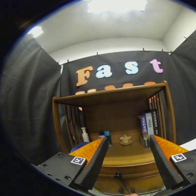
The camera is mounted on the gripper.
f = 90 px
Is the camera closer to the surface at [186, 126] than to the surface at [75, 53]?
(a) No
(b) Yes
Answer: b
What's the range from the camera to the surface at [132, 84]?
(a) 1.692 m
(b) 1.130 m
Answer: b
Determine the additional camera distance of the surface at [139, 59] over the surface at [136, 123].
(a) 1.069 m
(b) 0.532 m
Answer: b
